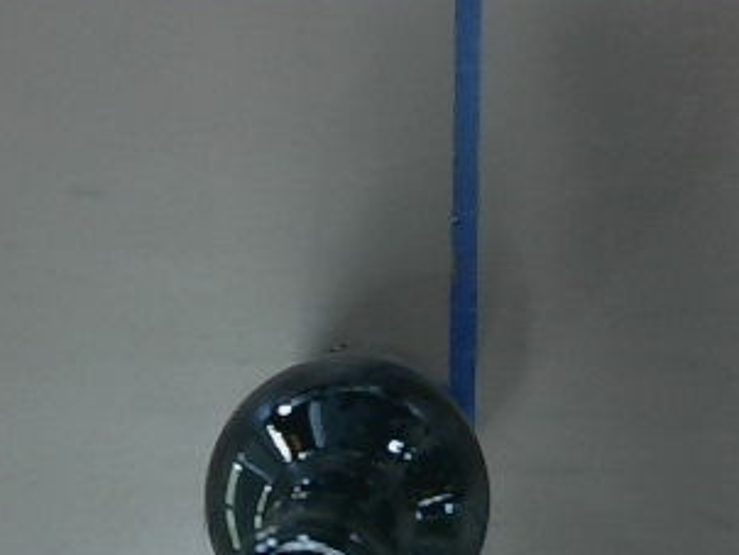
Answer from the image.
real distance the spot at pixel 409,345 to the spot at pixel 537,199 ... 7.4 cm
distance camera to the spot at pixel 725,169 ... 42.7 cm
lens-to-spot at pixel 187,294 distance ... 43.4 cm
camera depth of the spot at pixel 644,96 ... 42.8 cm
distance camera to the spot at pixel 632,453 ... 42.8 cm
